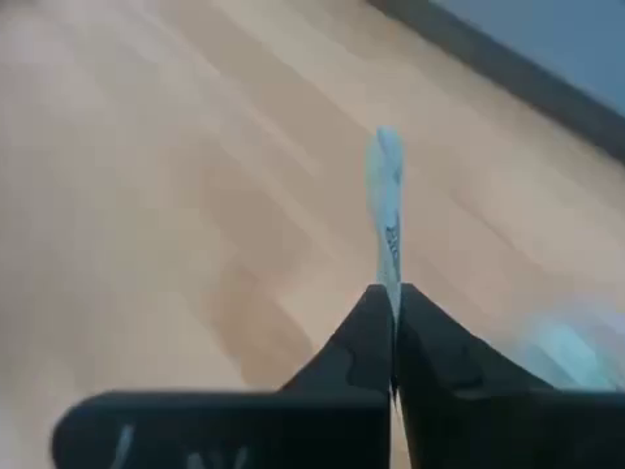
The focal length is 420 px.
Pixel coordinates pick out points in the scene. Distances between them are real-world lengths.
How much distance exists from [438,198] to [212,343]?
0.596 feet

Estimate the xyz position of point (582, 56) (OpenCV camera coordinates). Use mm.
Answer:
(199, -131, 293)

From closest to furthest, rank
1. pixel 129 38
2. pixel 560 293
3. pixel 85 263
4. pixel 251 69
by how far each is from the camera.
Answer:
pixel 560 293 < pixel 85 263 < pixel 251 69 < pixel 129 38

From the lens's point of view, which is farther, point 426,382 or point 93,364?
point 93,364

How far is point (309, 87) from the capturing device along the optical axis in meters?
0.356

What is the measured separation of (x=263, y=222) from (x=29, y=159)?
0.237m

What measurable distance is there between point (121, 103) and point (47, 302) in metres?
0.186

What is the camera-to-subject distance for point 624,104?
10.64 inches

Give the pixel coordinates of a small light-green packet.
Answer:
(383,183)

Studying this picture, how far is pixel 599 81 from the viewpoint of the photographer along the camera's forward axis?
282 mm

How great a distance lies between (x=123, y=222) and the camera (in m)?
0.341

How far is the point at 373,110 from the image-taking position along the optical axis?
0.333 meters

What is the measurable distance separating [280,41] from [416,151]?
0.174 metres

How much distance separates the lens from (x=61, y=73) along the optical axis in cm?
43.2

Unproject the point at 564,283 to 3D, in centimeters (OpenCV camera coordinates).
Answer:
(15.5, 3.0, 24.8)

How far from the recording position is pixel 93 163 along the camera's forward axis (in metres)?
0.374

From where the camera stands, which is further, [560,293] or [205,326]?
[205,326]

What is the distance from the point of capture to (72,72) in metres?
0.430
